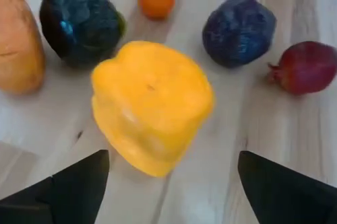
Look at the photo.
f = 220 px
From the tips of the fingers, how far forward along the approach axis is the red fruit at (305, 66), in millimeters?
87 mm
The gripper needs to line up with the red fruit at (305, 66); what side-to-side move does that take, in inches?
Right 4.4 in
